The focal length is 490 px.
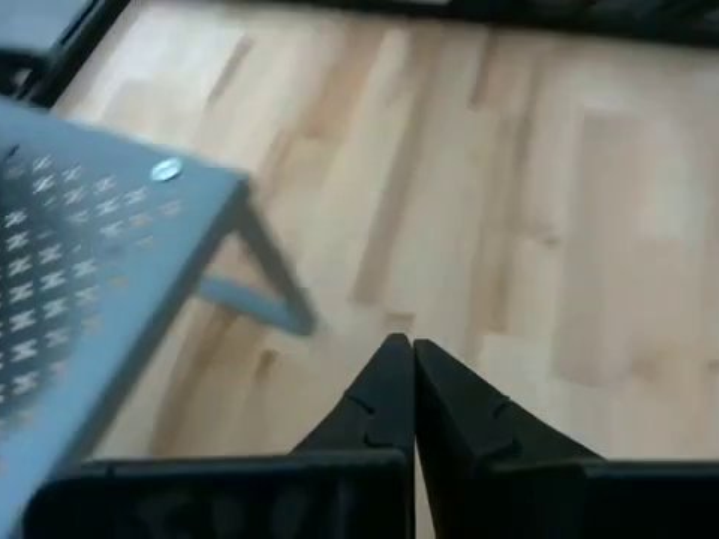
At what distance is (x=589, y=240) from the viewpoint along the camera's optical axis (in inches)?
12.92

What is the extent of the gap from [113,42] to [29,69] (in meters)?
0.078

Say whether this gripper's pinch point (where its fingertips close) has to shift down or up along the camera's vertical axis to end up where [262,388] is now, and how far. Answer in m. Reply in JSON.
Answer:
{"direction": "down", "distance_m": 0.055}

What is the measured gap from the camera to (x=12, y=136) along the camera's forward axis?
0.202 m

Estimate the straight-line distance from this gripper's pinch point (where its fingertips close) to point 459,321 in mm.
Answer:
209

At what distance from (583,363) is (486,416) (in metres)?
0.254

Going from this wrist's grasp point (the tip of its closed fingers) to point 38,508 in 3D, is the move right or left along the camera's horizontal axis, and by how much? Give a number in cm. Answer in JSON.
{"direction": "left", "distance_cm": 3.7}

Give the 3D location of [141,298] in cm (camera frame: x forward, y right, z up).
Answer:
(16.7, -7.4, -1.0)

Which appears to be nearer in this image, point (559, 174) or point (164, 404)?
point (164, 404)

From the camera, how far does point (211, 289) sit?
1.115 feet

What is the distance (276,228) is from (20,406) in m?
0.222

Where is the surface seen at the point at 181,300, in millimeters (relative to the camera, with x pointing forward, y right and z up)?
(169, -61, -11)

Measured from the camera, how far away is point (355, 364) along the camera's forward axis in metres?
0.305

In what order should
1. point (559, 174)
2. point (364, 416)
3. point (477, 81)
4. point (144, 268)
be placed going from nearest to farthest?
point (364, 416) → point (144, 268) → point (559, 174) → point (477, 81)

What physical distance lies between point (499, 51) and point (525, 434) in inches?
16.70

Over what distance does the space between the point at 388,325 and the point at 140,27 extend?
1.302ft

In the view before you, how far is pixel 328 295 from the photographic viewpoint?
32.9 cm

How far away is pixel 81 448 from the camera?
0.484 ft

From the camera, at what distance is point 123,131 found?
0.419m

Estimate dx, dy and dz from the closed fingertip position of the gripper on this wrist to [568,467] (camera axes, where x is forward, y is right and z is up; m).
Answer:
(-0.068, 0.005, 0.003)

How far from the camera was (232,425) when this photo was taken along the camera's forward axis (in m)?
0.296

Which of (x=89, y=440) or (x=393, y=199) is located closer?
(x=89, y=440)

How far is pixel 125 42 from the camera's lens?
0.473 m

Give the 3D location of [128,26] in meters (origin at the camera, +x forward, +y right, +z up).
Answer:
(0.484, -0.228, 0.241)

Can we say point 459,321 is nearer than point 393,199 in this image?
Yes

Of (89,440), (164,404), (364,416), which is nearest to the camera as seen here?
(364,416)

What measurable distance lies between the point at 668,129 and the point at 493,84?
0.139 metres
